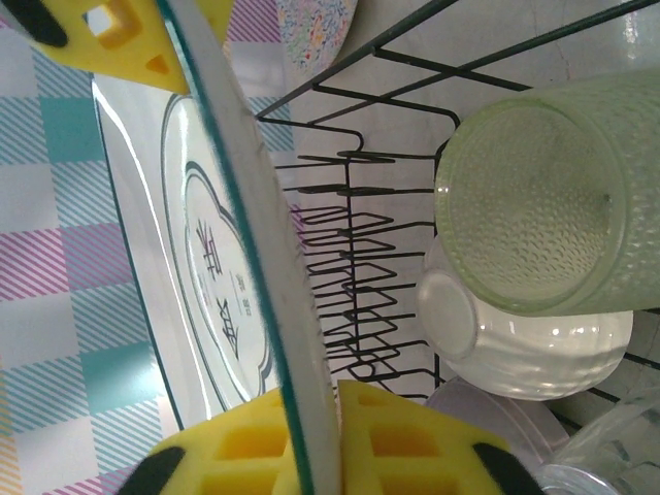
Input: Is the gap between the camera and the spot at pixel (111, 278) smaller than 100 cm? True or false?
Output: true
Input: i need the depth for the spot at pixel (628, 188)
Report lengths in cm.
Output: 7.9 cm
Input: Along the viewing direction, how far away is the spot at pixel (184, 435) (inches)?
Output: 2.6 in
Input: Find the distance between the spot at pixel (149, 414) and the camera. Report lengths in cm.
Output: 58.9 cm
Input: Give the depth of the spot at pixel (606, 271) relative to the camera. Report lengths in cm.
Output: 8.3 cm
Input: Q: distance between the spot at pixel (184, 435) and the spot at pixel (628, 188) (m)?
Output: 0.094 m
